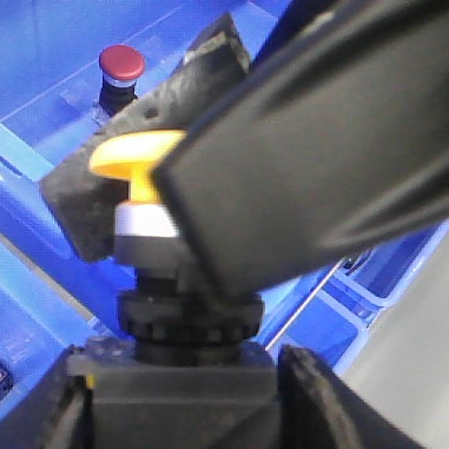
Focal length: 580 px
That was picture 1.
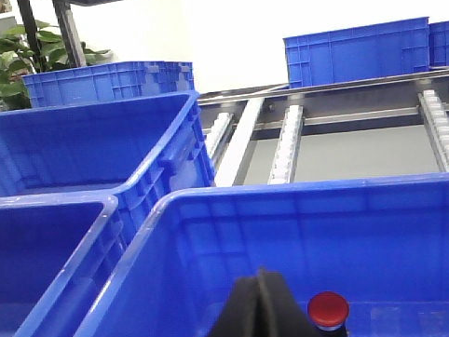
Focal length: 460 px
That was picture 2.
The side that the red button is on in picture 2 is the right.
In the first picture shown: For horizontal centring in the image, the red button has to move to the right.
